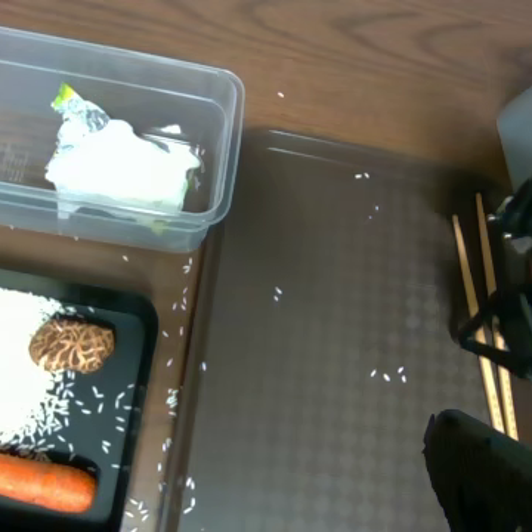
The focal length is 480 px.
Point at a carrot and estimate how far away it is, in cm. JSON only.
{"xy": [55, 486], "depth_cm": 33.1}
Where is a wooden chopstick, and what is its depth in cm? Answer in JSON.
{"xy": [504, 401], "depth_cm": 40.7}
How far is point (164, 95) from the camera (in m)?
0.396
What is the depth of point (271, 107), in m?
0.483
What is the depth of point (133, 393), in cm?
37.8
